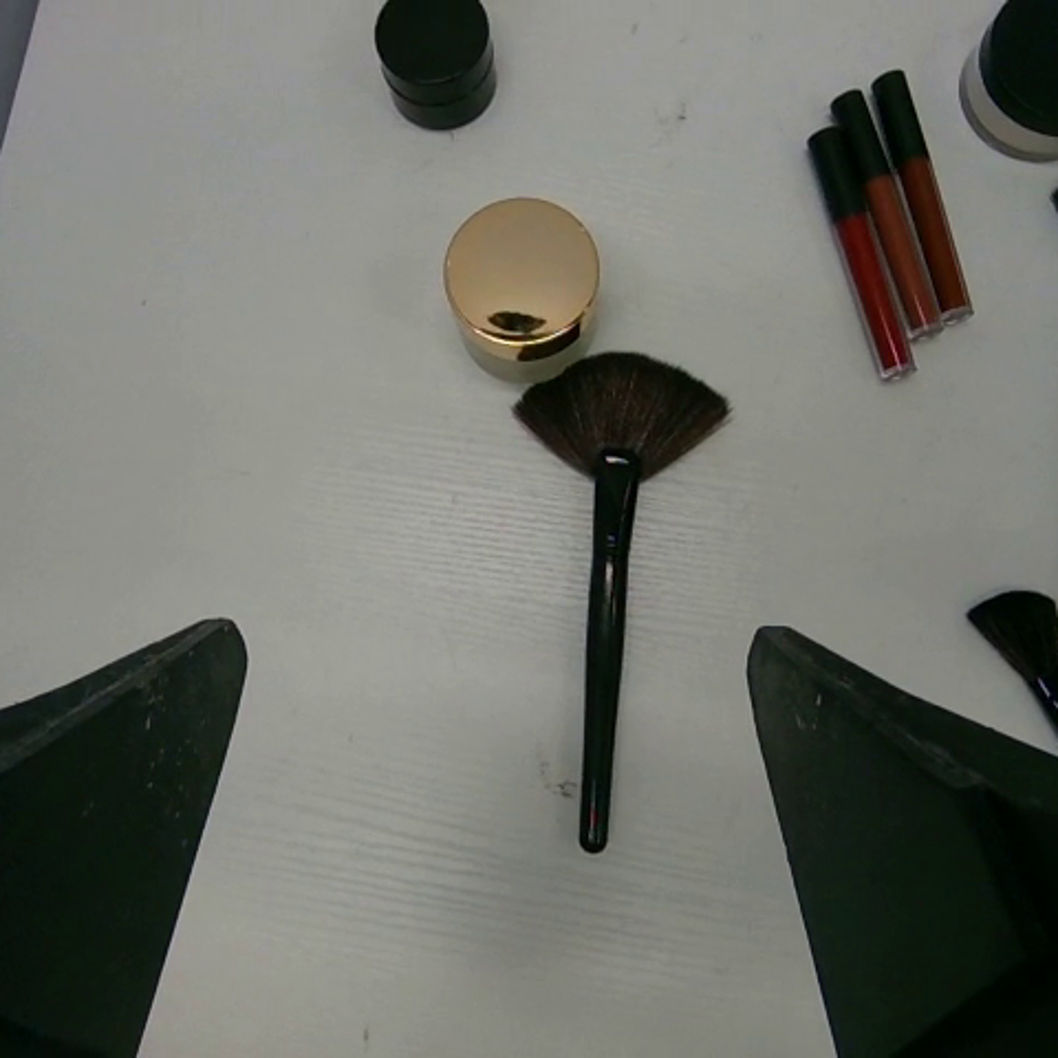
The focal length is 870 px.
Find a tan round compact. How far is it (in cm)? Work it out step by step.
Location: (525, 274)
Opposite edges: (495, 204), (558, 371)
Size in pixels = sqrt((558 - 495)^2 + (371 - 204)^2) = 178 px
Physical size ≈ 6.3 cm
Distance from the camera = focal length * physical size / size in pixels = 870 * 6.3 / 178 = 30.8 cm
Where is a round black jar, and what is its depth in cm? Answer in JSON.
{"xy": [437, 54], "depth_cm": 32.5}
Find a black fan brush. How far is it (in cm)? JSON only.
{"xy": [602, 598], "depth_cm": 32.1}
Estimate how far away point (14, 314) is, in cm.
35.6
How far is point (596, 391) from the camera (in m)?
0.329
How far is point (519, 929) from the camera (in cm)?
31.6
